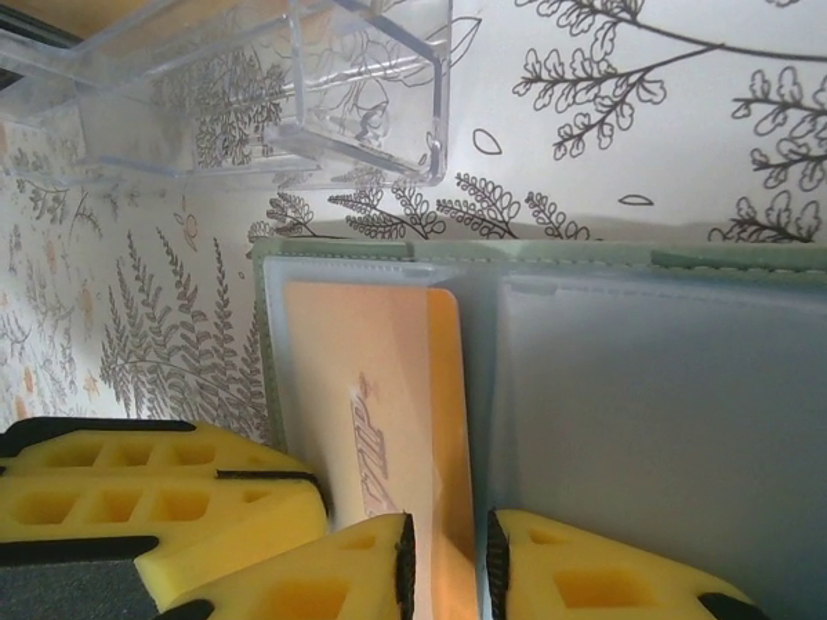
fingertip offset to the orange card at pixel column 378, row 406 (centimeters): left: 1.4, up: 1.3, forward: 2.1
